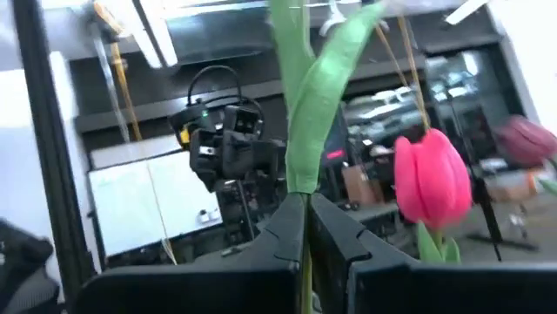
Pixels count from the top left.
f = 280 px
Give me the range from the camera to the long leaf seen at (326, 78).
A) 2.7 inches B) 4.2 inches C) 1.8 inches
B) 4.2 inches

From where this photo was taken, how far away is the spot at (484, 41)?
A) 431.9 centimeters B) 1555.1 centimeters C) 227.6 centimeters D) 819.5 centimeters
A) 431.9 centimeters

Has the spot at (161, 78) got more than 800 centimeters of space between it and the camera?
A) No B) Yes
A) No

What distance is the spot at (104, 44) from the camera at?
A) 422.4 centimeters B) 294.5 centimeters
B) 294.5 centimeters

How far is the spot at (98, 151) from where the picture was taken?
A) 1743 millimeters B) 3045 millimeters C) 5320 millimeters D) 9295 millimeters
B) 3045 millimeters

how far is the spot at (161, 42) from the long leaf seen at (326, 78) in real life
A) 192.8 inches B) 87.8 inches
B) 87.8 inches

